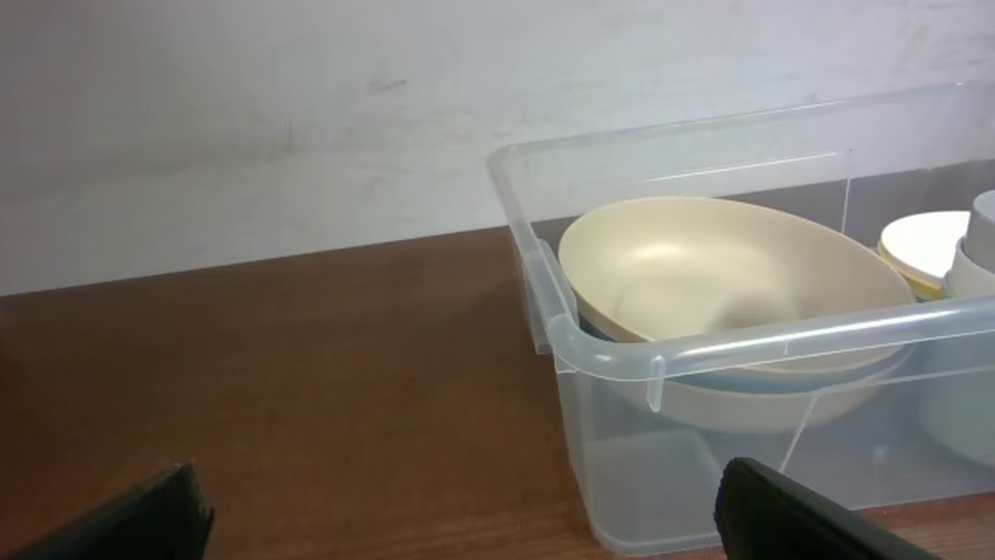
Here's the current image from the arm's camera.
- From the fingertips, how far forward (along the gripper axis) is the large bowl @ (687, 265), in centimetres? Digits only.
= 30.9
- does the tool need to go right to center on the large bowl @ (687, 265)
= Yes
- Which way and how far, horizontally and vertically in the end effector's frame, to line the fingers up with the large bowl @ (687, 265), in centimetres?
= 16.8 to the right / 8.5 down
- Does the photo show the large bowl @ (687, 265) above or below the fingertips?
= Above
